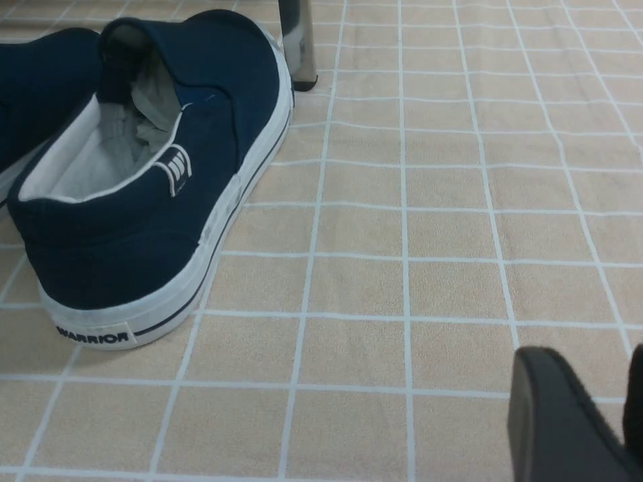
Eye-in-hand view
Where in the image can you see a navy slip-on?

(143, 187)

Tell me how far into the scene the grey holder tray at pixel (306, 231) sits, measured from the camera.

I'd need a view that shows the grey holder tray, and this one doesn't.

Determine whether the point at (117, 292) is positioned at a distance of less than 52 cm from the camera.

Yes

